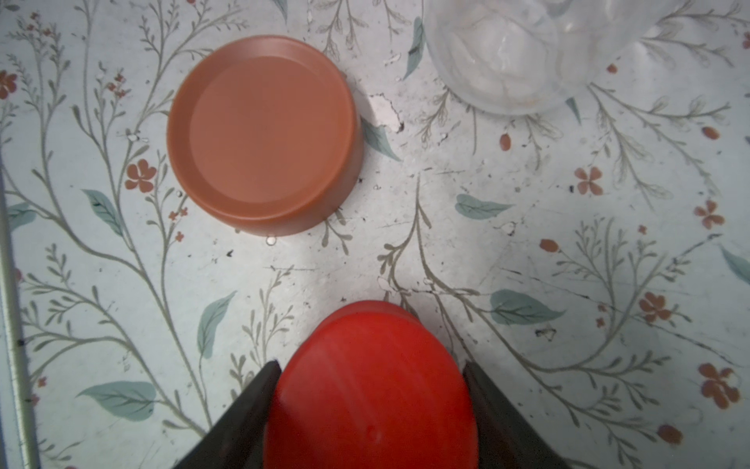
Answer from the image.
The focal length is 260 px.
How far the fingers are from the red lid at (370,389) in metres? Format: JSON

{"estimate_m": 0.017}

